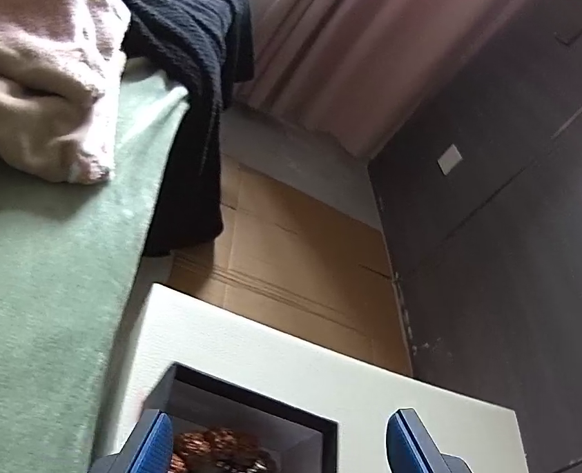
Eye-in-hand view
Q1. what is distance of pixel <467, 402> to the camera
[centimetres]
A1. 39.5 centimetres

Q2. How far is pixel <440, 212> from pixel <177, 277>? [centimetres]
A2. 81.1 centimetres

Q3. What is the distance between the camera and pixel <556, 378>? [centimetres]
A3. 69.4 centimetres

